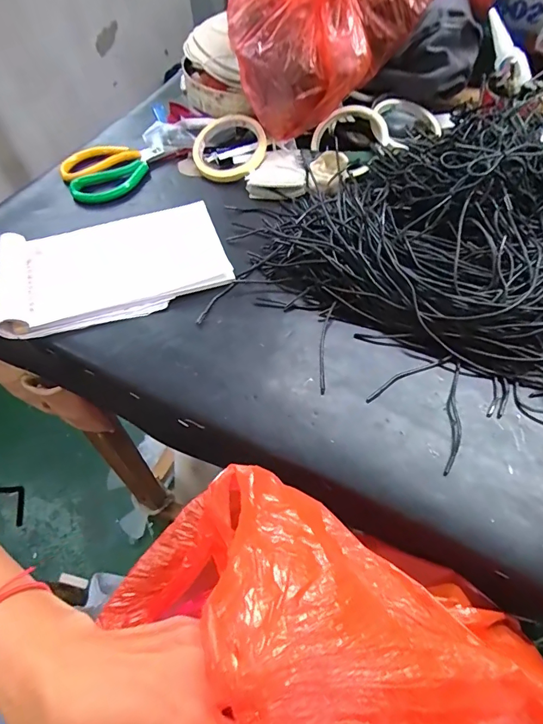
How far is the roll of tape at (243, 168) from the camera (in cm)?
53.1
